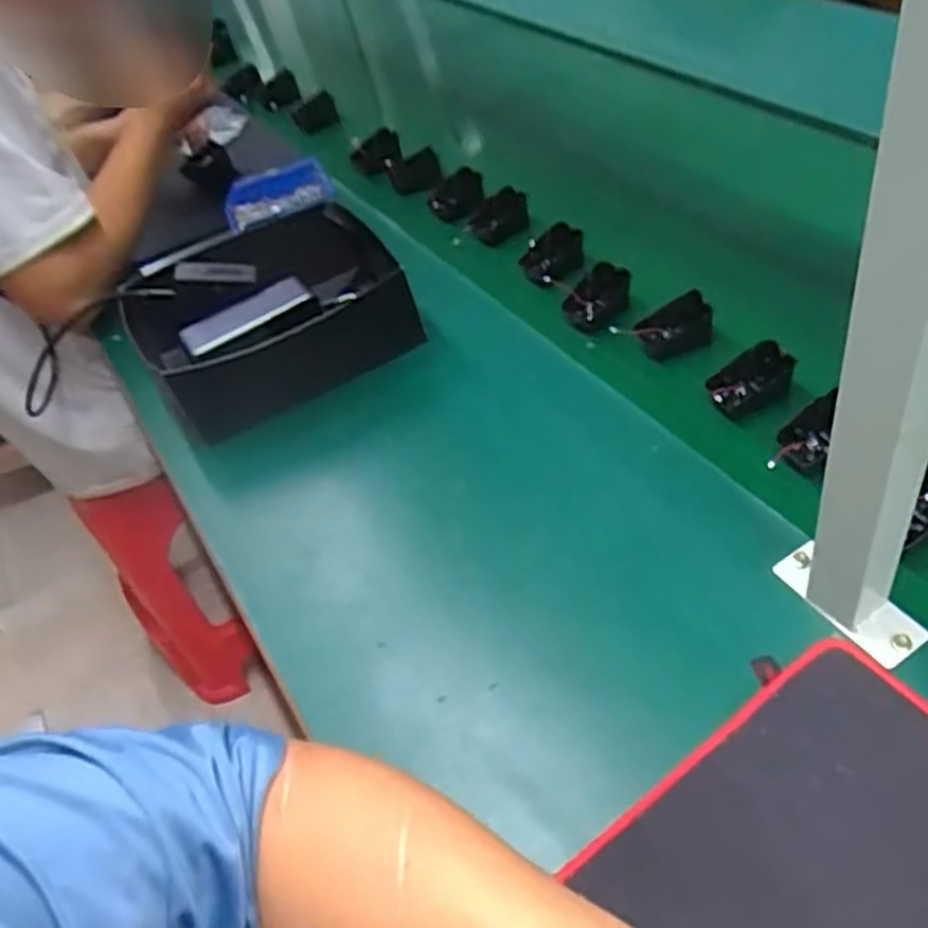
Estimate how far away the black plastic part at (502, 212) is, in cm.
91.2
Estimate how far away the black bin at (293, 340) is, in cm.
76.0
